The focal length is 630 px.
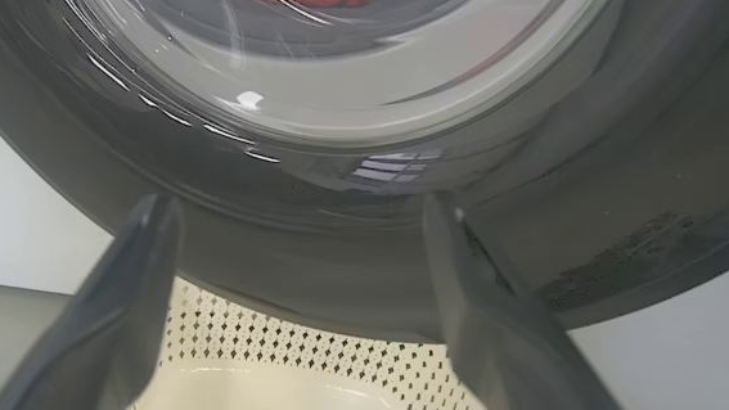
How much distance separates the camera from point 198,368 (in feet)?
1.900

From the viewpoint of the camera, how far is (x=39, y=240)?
525mm

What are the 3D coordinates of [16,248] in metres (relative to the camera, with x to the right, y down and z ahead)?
(-0.307, 0.041, 0.532)

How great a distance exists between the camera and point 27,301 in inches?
23.30

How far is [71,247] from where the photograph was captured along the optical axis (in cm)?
53.3

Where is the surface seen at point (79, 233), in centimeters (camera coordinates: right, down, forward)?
(-24.4, 2.6, 52.2)

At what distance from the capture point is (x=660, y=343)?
0.759m

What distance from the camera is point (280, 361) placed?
597 mm

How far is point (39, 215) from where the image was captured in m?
0.503

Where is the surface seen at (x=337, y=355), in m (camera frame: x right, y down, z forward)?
(-0.025, 0.135, 0.593)

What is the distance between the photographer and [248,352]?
1.927 ft

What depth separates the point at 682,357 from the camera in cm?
75.1
